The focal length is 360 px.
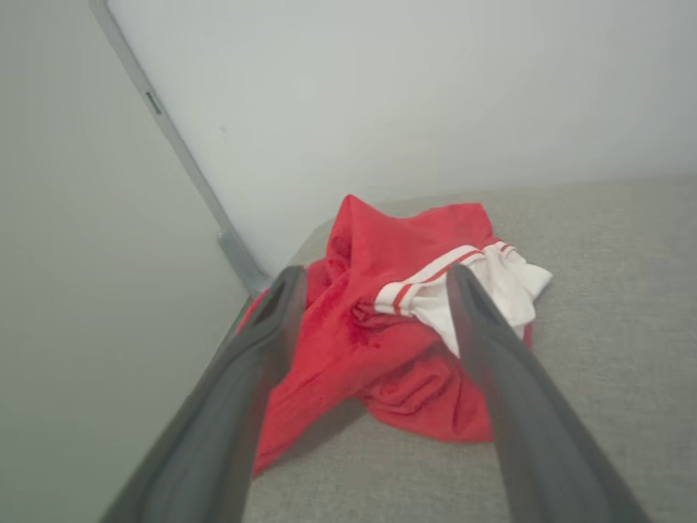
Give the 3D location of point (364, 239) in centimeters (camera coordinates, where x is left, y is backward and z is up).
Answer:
(-1.1, -22.8, 1.4)

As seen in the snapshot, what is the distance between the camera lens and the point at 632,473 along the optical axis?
15.1cm

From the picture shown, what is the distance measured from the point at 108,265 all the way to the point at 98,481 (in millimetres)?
314

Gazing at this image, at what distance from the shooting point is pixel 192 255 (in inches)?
27.95

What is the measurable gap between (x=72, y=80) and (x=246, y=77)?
0.763 feet

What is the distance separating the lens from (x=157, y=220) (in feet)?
2.103

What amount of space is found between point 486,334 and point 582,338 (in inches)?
7.13

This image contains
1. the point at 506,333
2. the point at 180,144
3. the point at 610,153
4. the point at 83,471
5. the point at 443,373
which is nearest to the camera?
the point at 506,333

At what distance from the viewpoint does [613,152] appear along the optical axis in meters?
0.445

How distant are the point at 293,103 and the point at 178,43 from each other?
196 millimetres

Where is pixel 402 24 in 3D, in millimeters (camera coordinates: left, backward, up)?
(-69, -437, 306)

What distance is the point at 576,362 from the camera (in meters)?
0.198

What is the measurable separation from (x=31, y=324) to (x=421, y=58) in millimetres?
609

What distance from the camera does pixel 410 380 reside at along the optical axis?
198mm

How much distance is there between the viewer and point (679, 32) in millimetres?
338

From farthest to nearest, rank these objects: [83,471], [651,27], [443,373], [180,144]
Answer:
[180,144] → [83,471] → [651,27] → [443,373]

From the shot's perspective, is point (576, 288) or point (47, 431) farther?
point (47, 431)

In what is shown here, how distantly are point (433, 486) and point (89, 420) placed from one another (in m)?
0.552

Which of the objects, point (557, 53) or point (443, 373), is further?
point (557, 53)

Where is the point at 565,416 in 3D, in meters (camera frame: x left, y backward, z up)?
(-0.037, -0.056, -0.027)

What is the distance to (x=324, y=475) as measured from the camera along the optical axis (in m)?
0.211

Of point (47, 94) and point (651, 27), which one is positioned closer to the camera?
point (651, 27)

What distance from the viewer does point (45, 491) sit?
0.481 m
